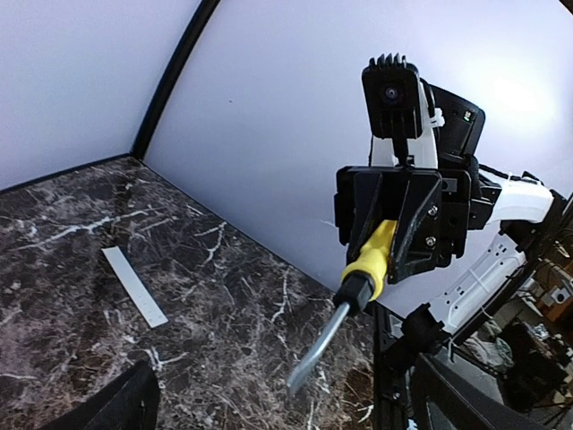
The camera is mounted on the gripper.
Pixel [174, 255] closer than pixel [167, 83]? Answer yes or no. yes
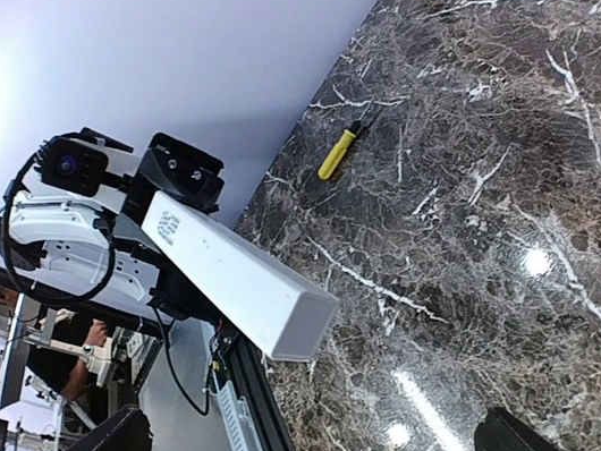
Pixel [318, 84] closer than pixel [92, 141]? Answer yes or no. no
